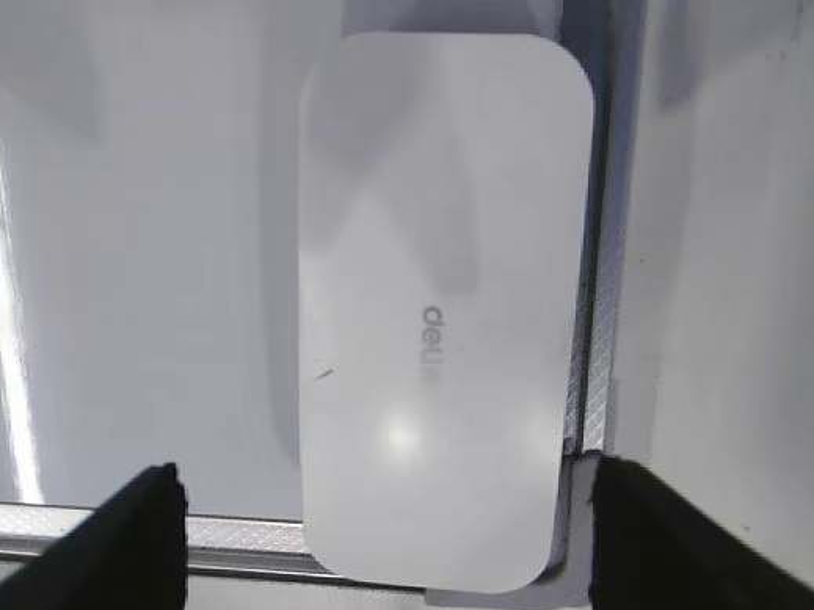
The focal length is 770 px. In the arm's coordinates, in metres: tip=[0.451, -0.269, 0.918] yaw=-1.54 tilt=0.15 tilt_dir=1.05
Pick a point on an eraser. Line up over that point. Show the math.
Eraser: at (441, 306)
Going straight down, the gripper lands at: (412, 373)
Error right in the picture ≈ 0.005 m
Error up in the picture ≈ 0.016 m
Picture right, in the arm's axes = (cos(yaw), sin(yaw)) = (cos(-1.54), sin(-1.54)) = (0.031, -1.000)
Picture up, in the arm's axes = (-sin(yaw), cos(yaw)) = (1.000, 0.031)
Move = error right * picture right + error up * picture up = 0.005 * (0.031, -1.000) + 0.016 * (1.000, 0.031) = (0.016, -0.005) m
Goal = tip + move = (0.451, -0.269) + (0.016, -0.005) = (0.467, -0.274) m
Distance to move = sqrt(0.016^2 + (-0.005)^2) = 0.017 m
Lined up before the move (within 0.02 m)? 0.017 < 0.02, so yes
